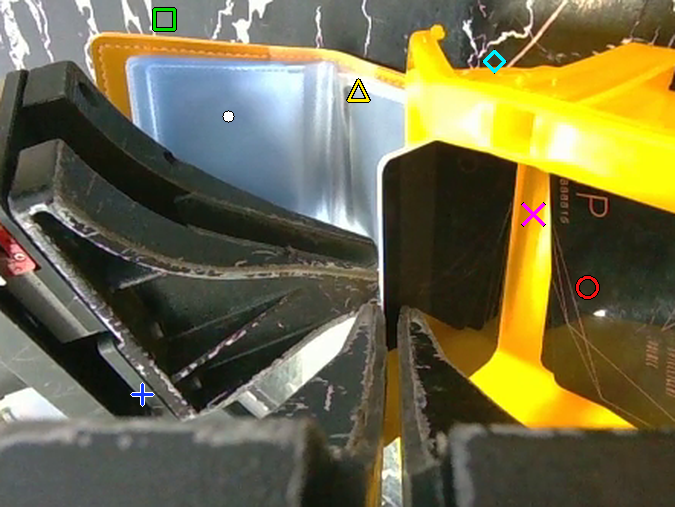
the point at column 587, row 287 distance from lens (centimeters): 18
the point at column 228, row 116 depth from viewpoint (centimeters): 21
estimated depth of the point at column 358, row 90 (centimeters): 21
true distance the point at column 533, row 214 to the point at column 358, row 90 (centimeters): 8
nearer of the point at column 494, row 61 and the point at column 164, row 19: point at column 494, row 61
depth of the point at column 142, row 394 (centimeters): 18
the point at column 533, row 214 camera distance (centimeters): 18
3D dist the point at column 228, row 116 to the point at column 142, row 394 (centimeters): 10
